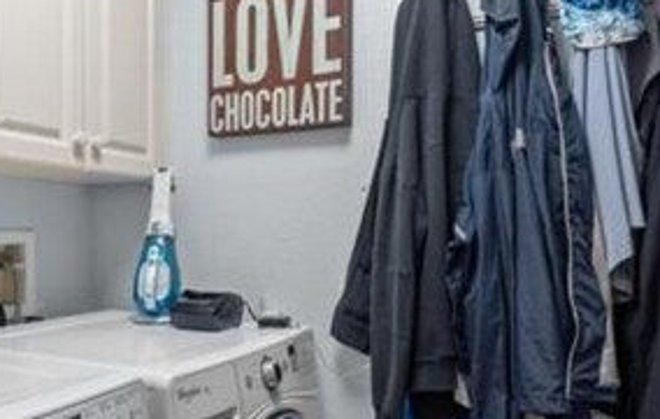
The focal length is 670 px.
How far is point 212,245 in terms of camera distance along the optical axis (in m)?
1.89

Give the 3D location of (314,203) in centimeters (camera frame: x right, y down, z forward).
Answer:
(-5, -2, 179)

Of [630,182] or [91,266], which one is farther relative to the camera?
[91,266]

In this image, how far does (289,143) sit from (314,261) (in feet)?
1.08

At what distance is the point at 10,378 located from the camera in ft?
3.32

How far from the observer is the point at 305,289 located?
5.88ft

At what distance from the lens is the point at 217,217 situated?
6.20 ft

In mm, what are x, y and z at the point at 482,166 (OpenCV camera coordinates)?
(292, -88, 1393)

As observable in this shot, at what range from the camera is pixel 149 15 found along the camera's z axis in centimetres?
184

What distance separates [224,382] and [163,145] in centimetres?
90

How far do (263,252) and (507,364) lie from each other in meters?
0.73

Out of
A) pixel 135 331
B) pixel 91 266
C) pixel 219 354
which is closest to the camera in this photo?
pixel 219 354

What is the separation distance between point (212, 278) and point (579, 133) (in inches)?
40.3

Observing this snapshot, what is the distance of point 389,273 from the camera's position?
1440 millimetres

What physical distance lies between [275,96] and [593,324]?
3.10ft

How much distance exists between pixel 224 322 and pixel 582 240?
813 mm

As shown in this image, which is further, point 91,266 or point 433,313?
point 91,266

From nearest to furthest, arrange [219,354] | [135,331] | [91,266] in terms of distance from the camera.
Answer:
[219,354] → [135,331] → [91,266]

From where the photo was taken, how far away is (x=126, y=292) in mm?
2019

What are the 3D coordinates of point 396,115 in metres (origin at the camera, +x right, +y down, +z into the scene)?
(0.13, -0.21, 1.49)

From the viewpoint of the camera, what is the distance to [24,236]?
178 cm

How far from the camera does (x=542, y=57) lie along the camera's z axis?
141cm

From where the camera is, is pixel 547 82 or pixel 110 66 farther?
pixel 110 66
